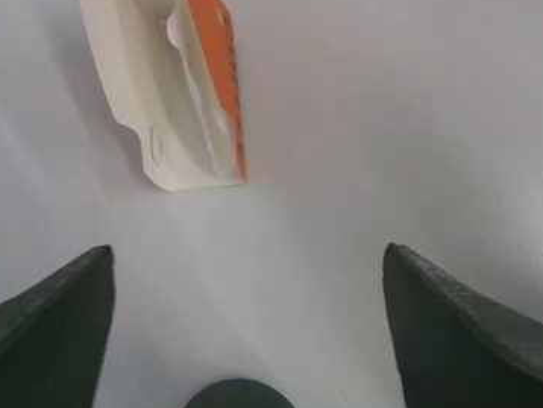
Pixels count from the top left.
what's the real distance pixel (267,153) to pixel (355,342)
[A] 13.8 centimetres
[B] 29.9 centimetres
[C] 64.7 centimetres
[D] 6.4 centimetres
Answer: [A]
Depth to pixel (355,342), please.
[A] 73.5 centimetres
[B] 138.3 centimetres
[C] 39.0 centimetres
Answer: [C]
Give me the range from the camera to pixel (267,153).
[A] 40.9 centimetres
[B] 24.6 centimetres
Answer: [A]
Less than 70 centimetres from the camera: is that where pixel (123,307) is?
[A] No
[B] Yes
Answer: [B]
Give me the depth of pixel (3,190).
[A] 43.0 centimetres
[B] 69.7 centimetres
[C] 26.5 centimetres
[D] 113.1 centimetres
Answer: [A]
